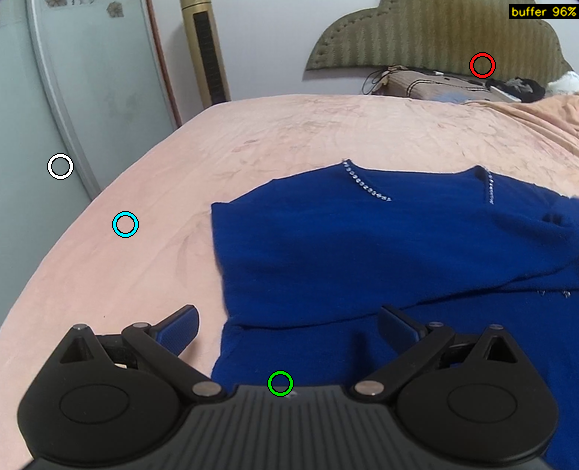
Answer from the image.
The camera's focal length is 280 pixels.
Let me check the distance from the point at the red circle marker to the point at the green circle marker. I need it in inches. approx. 70.0 inches
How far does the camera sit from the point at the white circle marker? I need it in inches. approx. 24.4 inches
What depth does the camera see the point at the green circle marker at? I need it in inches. approx. 5.8 inches
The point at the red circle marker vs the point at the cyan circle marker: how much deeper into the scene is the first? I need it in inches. approx. 30.1 inches
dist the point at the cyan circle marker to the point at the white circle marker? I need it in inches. approx. 25.1 inches
